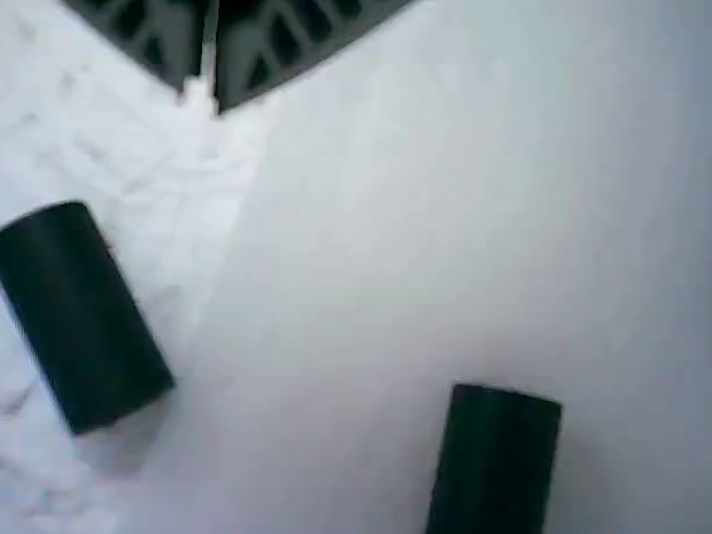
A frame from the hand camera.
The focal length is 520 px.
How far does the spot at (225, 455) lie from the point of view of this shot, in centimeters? 21.0 centimeters
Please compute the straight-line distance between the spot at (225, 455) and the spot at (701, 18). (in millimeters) 267 millimeters
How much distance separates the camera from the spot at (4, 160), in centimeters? 19.7 centimeters
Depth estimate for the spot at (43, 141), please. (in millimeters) 198 millimeters
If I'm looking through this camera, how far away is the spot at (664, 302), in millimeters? 221 millimeters
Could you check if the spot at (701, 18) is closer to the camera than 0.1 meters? Nope
